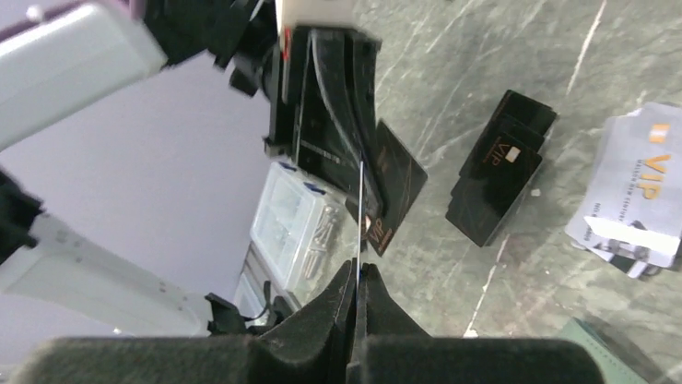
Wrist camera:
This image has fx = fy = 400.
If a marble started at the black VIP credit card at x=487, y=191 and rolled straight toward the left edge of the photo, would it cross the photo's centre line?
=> yes
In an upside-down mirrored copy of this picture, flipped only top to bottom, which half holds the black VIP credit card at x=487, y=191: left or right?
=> right
